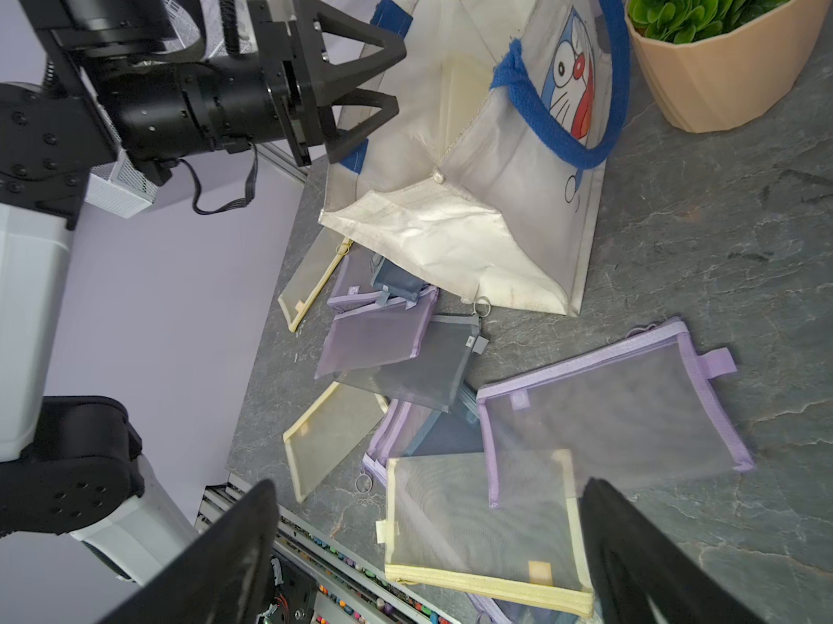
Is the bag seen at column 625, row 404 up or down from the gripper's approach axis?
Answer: down
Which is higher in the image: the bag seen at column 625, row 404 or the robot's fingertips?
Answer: the bag seen at column 625, row 404
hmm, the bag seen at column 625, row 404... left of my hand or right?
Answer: right
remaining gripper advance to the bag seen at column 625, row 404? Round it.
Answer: ~19 centimeters
